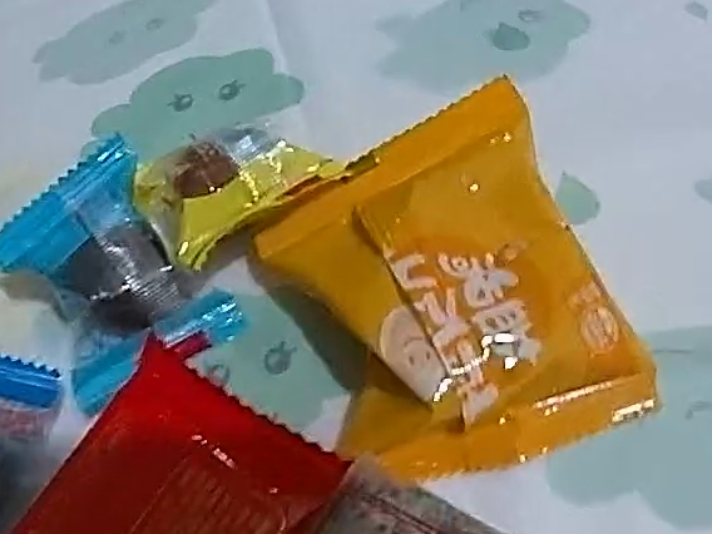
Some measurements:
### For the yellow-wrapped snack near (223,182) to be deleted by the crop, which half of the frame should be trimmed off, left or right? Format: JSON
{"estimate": "left"}

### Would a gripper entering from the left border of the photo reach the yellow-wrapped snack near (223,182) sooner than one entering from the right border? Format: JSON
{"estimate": "yes"}

